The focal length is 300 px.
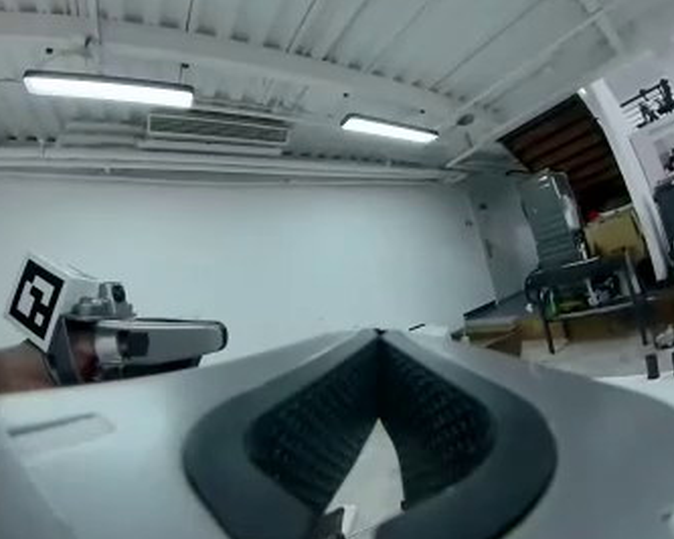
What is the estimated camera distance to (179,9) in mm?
1357

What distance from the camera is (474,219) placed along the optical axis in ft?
16.194

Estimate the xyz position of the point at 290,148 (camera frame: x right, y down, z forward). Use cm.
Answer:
(-58.2, -139.7, 345.1)

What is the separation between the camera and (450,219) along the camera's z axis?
4.656 meters

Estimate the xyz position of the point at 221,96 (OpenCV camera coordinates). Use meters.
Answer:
(-1.037, -1.416, 2.304)

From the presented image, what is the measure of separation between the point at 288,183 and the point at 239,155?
2.621 ft

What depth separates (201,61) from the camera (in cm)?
164.7

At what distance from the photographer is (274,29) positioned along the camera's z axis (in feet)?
5.421

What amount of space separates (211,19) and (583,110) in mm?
4086

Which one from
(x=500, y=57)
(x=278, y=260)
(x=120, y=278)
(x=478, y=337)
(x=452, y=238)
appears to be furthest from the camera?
(x=452, y=238)

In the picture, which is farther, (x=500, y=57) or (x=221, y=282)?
(x=221, y=282)

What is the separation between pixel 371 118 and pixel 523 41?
1.596 m

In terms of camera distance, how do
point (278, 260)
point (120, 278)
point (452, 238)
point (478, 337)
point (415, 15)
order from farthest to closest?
point (452, 238)
point (478, 337)
point (278, 260)
point (120, 278)
point (415, 15)

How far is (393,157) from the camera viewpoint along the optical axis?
4.038 meters

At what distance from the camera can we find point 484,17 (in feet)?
5.358

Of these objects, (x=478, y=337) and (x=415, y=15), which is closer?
(x=415, y=15)

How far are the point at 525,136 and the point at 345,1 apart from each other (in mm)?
3190

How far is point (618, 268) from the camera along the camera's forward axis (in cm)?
206.2

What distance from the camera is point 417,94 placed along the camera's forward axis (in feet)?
8.263

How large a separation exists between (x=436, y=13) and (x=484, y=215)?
13.026 ft

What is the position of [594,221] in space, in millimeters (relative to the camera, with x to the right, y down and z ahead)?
(2730, -366, 2608)

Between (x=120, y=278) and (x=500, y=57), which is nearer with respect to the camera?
(x=500, y=57)

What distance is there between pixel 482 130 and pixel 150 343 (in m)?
4.128
